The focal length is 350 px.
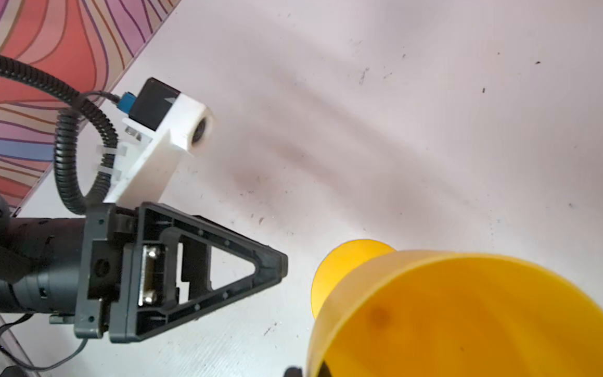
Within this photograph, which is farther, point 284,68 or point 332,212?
point 284,68

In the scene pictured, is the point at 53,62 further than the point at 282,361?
Yes

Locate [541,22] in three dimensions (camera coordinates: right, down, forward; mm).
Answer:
(265, -172, 384)

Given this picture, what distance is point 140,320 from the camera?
0.571ft

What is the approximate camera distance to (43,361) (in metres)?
0.419

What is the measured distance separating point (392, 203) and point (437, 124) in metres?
0.097

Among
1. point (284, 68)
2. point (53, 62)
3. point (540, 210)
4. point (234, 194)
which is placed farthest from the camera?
point (53, 62)

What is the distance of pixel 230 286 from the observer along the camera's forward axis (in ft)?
0.617

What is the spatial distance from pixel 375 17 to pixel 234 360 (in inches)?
16.06

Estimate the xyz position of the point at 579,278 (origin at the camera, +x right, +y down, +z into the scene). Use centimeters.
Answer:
(24.9, 7.5, 31.4)

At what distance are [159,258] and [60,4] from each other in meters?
0.451

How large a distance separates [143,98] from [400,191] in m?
0.259

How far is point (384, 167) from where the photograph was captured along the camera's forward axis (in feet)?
1.253

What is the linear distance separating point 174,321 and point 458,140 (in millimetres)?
321

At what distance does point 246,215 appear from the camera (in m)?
0.406

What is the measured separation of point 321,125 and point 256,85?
105 mm

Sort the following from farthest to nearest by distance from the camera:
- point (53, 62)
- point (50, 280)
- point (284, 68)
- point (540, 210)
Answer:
point (53, 62), point (284, 68), point (540, 210), point (50, 280)

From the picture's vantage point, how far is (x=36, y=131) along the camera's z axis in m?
0.518

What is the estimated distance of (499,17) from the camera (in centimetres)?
39.7

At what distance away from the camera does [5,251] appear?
0.628 feet

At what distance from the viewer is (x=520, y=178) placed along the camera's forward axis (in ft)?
1.140

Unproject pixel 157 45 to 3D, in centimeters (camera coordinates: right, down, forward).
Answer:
(-21.0, -19.6, 50.9)
